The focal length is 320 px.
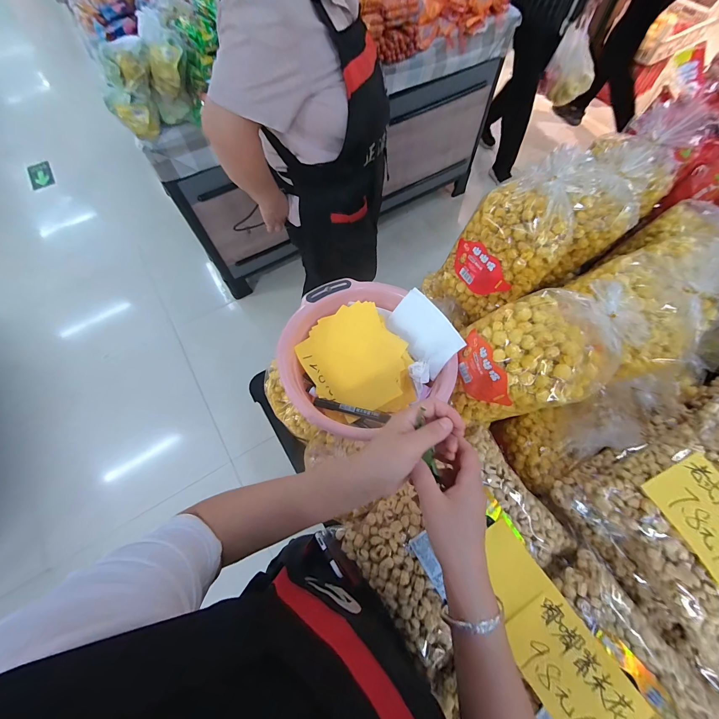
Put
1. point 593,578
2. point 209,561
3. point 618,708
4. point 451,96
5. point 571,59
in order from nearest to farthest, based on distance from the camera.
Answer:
point 209,561, point 618,708, point 593,578, point 451,96, point 571,59

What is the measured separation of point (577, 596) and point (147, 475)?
2.468 meters

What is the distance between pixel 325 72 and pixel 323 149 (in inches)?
5.08

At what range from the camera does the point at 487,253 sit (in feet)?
1.782

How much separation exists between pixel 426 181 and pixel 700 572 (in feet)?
6.257

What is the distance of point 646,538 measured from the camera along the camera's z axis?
1.411 ft

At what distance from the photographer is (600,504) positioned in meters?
0.458

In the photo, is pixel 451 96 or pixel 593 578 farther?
pixel 451 96

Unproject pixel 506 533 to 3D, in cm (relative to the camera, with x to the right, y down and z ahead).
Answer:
(21.9, 25.9, 46.9)

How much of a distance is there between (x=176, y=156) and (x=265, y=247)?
560mm

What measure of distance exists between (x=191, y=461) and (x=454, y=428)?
2438mm

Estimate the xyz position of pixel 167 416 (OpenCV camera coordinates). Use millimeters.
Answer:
(-1369, 410, 2254)

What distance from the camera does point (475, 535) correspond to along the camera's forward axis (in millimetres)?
309

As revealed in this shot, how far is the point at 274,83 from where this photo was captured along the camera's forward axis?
0.576 metres

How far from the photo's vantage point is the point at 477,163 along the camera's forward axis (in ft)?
7.240

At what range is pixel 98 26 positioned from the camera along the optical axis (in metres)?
1.102

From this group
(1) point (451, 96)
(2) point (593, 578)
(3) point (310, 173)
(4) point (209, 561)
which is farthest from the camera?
(1) point (451, 96)

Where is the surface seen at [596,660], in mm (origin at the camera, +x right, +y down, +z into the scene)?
(296, 376, 394)

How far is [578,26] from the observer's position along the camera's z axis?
158.1cm

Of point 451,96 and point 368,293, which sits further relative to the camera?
point 451,96

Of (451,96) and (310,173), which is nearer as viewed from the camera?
(310,173)

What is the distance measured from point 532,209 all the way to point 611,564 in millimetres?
575

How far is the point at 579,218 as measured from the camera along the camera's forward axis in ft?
1.772
